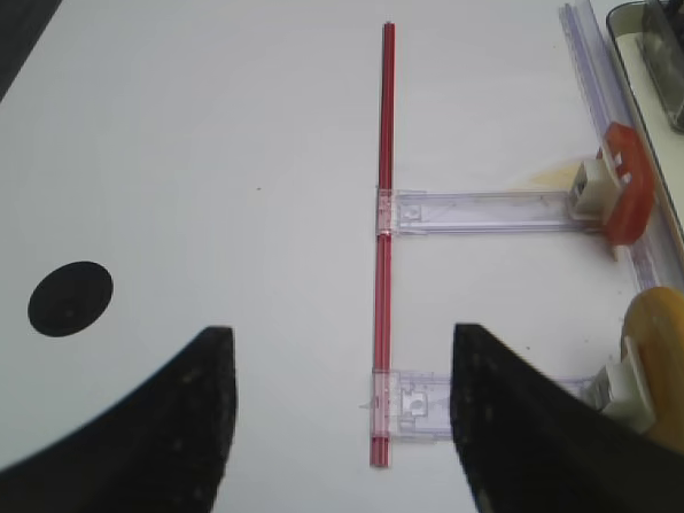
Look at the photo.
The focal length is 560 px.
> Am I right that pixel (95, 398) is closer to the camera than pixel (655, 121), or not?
Yes
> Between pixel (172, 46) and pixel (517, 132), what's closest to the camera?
pixel (517, 132)
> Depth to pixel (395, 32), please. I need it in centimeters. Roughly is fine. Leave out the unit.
50
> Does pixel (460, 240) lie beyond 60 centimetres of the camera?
No
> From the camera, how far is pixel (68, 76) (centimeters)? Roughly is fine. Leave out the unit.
51
